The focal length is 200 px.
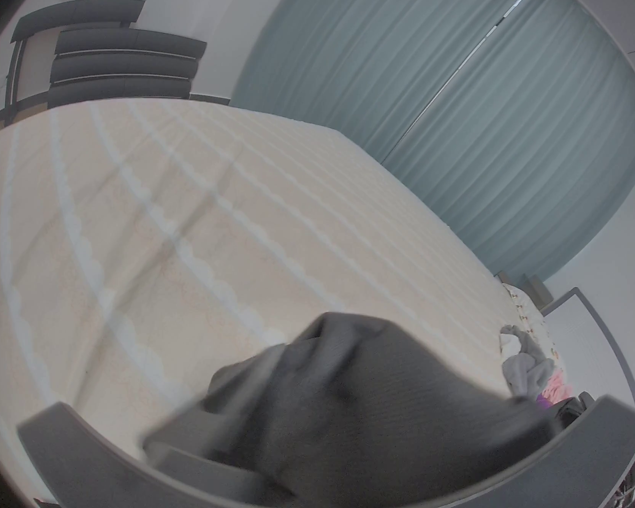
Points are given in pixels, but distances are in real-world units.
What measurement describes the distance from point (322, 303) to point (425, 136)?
4.658ft

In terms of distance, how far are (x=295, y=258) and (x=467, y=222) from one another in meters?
1.50

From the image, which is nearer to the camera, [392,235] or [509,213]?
[392,235]

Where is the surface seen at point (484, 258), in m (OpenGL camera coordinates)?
(1.308, -0.048, -1.230)

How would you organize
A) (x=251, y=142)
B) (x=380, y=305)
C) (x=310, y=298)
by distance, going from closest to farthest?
(x=310, y=298)
(x=380, y=305)
(x=251, y=142)

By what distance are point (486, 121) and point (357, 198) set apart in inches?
50.98

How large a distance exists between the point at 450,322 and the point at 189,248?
1.330 ft

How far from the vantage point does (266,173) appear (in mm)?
307

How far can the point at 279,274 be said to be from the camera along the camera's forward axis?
194 mm

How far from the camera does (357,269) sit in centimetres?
26.3

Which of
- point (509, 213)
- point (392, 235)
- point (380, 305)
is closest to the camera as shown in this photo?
point (380, 305)

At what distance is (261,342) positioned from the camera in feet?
0.47

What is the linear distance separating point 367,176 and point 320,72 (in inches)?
49.09

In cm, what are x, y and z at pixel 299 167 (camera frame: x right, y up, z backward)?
(-3.9, 17.9, -38.9)

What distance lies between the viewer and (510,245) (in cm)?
108.6

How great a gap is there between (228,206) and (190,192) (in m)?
0.05

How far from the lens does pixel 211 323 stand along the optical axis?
5.18 inches

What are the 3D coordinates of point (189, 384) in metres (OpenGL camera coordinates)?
(-0.081, -0.081, -0.099)

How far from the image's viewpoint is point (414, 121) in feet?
3.52

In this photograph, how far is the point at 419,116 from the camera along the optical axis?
40.97 inches

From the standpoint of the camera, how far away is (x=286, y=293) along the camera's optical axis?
0.602ft

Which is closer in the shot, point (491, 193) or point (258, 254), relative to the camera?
point (258, 254)

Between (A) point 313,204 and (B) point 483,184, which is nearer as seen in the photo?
(A) point 313,204
